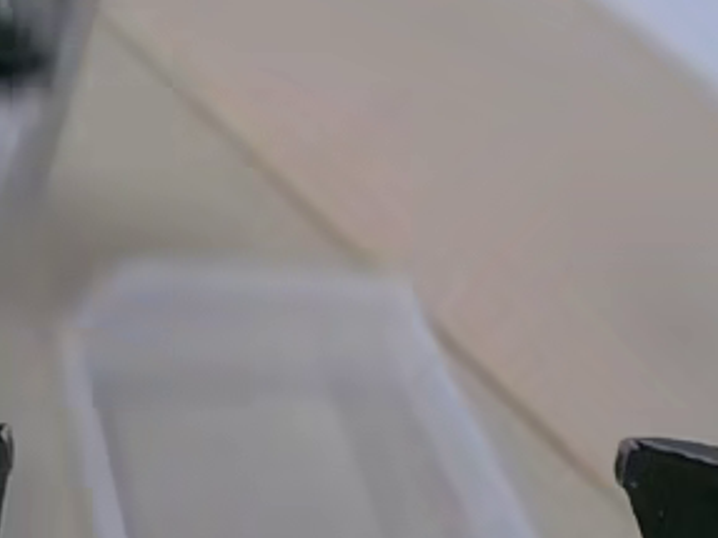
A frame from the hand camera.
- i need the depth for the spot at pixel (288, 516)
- 28.3 centimetres
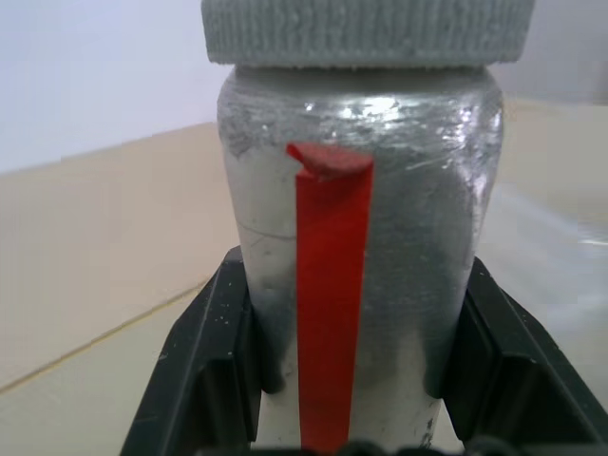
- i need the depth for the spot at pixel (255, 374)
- 6.8 centimetres
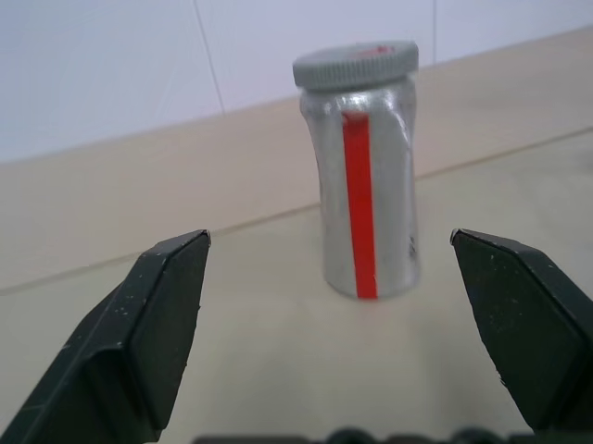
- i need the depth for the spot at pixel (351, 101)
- 14.1 centimetres
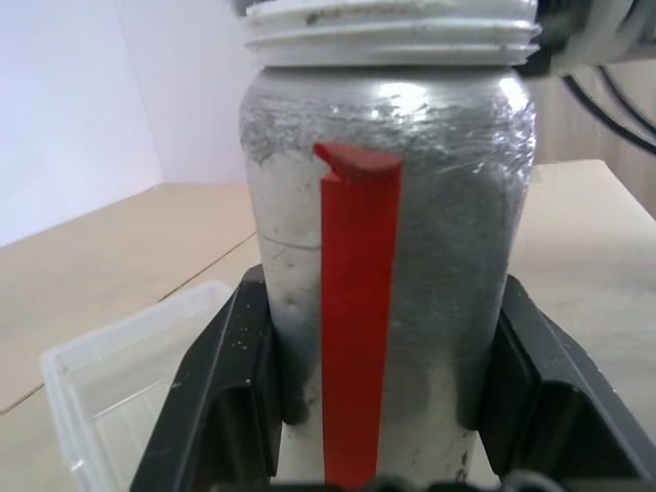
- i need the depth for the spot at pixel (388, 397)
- 6.5 centimetres
